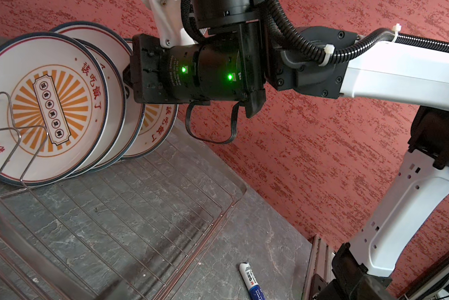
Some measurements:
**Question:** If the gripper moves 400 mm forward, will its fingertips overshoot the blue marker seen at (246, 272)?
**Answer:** Yes

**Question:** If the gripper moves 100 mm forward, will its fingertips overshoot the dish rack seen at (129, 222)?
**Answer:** No

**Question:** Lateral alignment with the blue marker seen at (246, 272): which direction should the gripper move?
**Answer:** right

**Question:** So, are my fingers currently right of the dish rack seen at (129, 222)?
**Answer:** Yes

